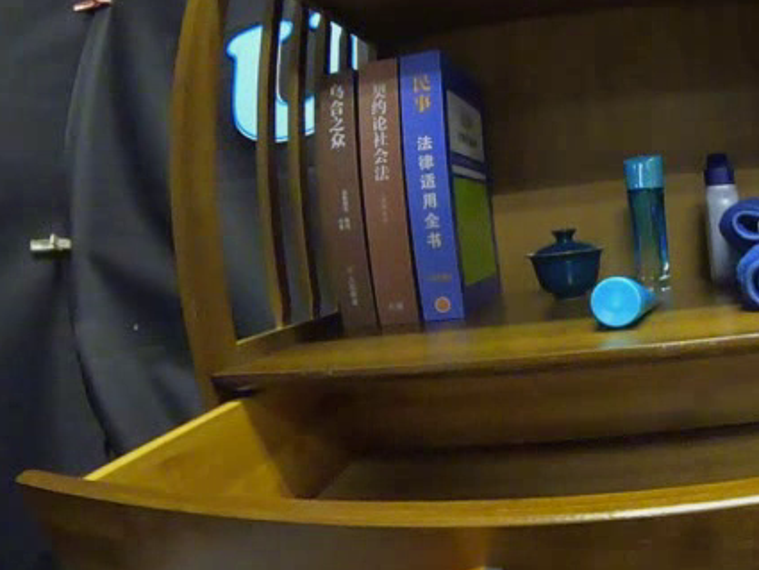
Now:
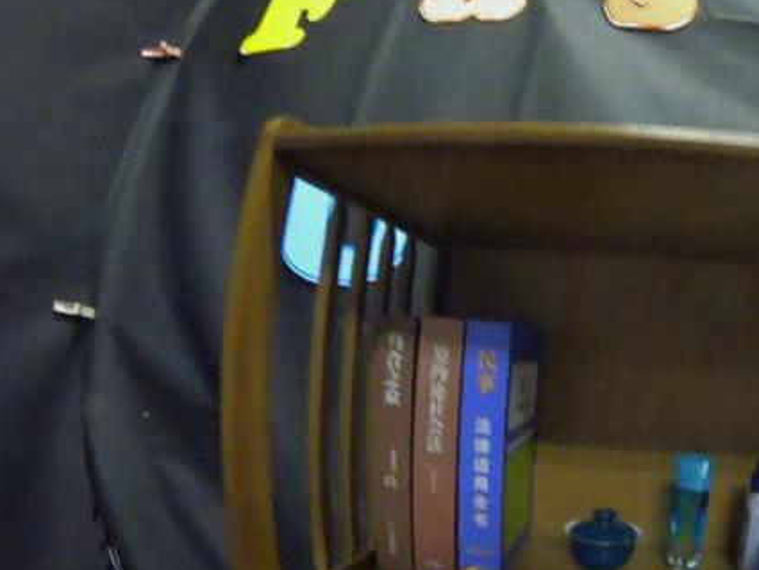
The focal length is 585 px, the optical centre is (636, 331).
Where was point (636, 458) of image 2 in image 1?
[590, 190]
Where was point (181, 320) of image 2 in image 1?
[153, 221]
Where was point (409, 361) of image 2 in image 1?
[351, 106]
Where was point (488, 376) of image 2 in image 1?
[424, 97]
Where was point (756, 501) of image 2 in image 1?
[713, 194]
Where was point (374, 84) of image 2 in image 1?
out of view
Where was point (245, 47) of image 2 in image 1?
out of view
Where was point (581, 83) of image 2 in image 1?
out of view
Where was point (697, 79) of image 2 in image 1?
out of view
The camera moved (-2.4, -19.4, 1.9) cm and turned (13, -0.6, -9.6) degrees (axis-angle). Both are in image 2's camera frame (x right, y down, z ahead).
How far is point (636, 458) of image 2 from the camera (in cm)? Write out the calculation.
In image 1: (590, 190)
Lens distortion: too large to triangulate
Depth by eye ≈ 64.1 cm
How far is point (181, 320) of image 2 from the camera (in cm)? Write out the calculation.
In image 1: (153, 221)
Lens distortion: too large to triangulate
Depth by eye ≈ 92.8 cm
